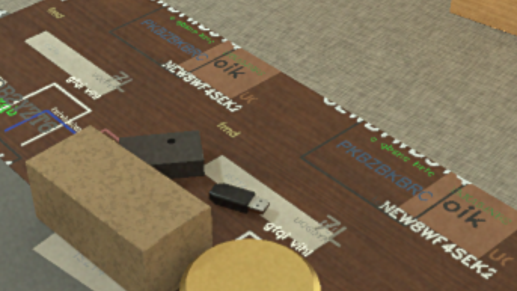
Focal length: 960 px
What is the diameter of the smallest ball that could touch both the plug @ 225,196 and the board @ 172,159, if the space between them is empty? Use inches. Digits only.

0.8

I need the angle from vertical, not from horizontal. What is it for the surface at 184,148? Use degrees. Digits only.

90

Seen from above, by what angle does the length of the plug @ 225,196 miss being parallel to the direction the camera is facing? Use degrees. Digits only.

66

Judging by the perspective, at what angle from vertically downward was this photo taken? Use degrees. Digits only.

51

